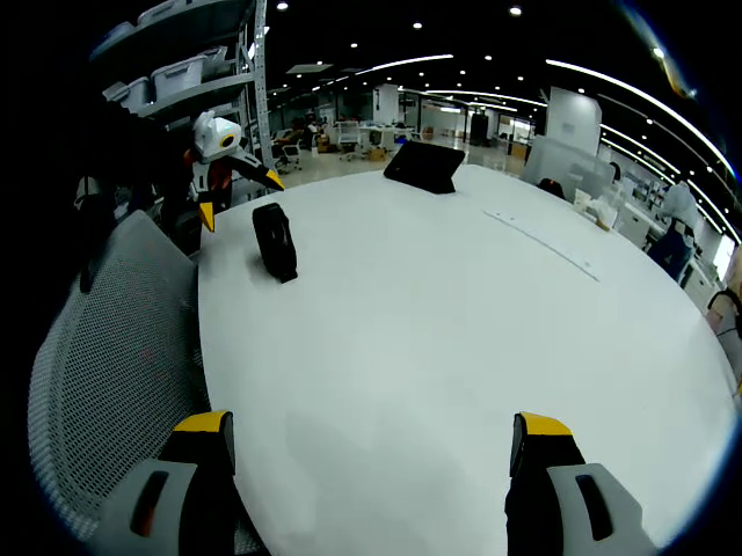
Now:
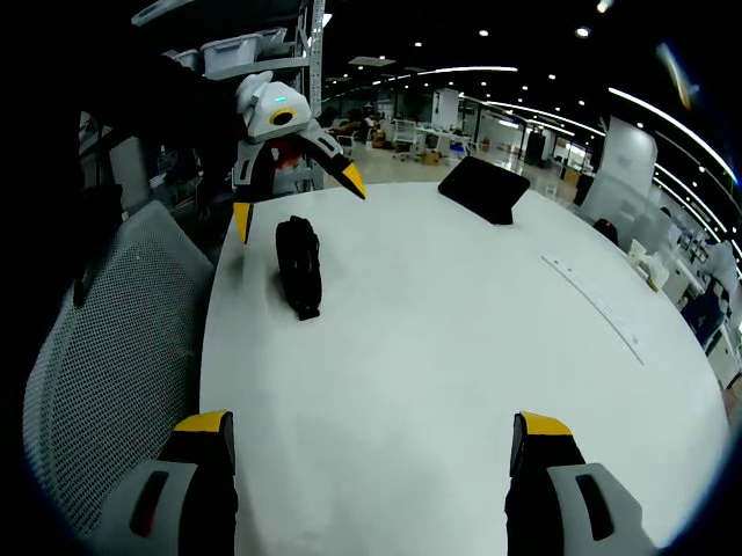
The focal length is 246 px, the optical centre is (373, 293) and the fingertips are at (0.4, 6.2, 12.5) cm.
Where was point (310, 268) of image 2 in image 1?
[285, 241]
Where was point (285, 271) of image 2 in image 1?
[264, 245]
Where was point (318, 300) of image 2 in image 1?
[295, 267]
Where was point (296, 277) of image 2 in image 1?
[274, 249]
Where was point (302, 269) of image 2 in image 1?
[278, 241]
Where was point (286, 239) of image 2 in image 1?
[262, 218]
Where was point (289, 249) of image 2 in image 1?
[265, 225]
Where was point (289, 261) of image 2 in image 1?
[267, 233]
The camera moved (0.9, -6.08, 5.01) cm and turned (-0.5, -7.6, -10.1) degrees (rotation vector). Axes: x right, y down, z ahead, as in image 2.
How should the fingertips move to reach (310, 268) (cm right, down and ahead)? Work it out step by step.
Same point in image 1: (285, 241)
Lens distortion: too large to triangulate
Depth ≈ 26.6 cm
Right of the camera ≈ -7.0 cm
Down from the camera ≈ -2.9 cm
Offset = (right, down, depth) - fingertips = (-7.0, -2.9, 26.6) - (0.4, 6.2, 12.5) = (-7.4, -9.1, 14.1) cm
Would the fingertips close on that exact spot? no
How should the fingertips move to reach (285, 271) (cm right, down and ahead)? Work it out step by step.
Same point in image 1: (264, 245)
Lens distortion: too large to triangulate
Depth ≈ 26.4 cm
Right of the camera ≈ -9.9 cm
Down from the camera ≈ -2.5 cm
Offset = (right, down, depth) - fingertips = (-9.9, -2.5, 26.4) - (0.4, 6.2, 12.5) = (-10.3, -8.7, 13.9) cm
Would the fingertips close on that exact spot? no
